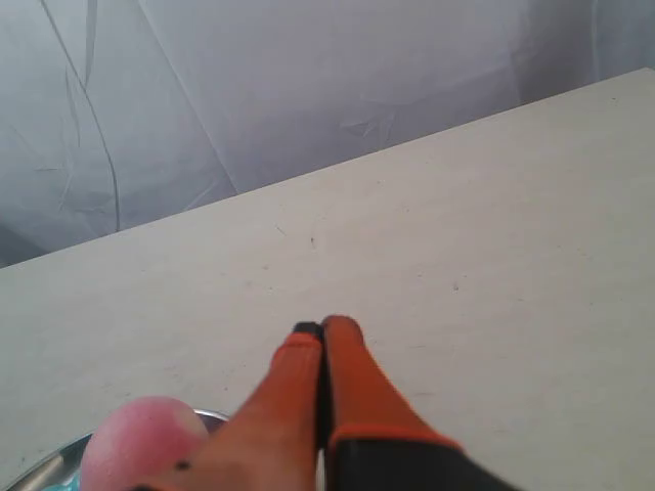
The image puts the spot at (352,457) at a depth of 6.5 cm.
The spot at (325,217) appears at a camera distance of 58.7 cm.
The spot at (217,128) sits 80.7 cm from the camera.
From where the picture was taken, the spot at (310,438) is about 7.2 cm away.
